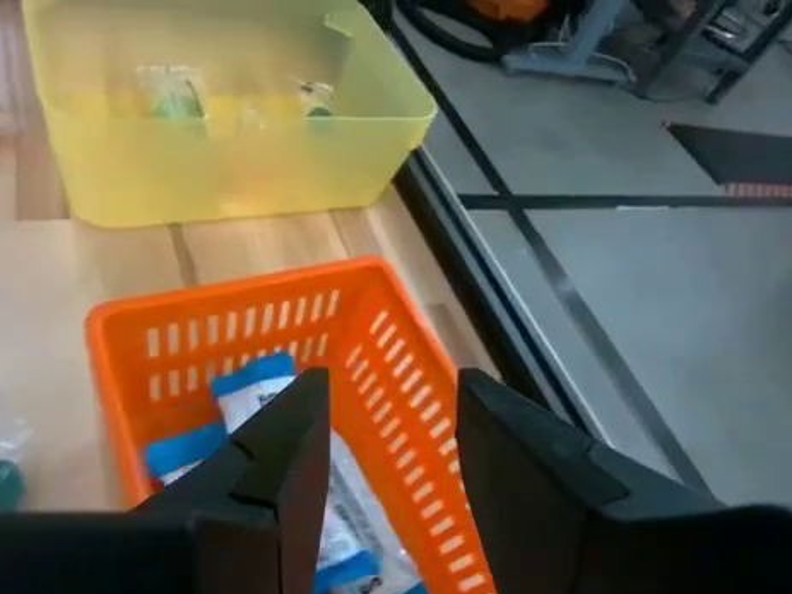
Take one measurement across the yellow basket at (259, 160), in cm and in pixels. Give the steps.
Real size ≈ 18.2 cm
Edges: (45, 113), (433, 113)
Apparent size = 433 - 45 = 388 px
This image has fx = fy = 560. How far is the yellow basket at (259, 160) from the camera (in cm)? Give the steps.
Distance = focal length × real size / apparent size = 560 × 18.2 / 388 = 26.3 cm
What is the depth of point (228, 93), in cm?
35.1
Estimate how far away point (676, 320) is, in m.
1.73
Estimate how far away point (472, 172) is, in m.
1.89
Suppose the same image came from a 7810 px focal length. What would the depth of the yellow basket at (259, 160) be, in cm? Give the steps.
Distance = focal length × real size / apparent size = 7810 × 18.2 / 388 = 366.3 cm
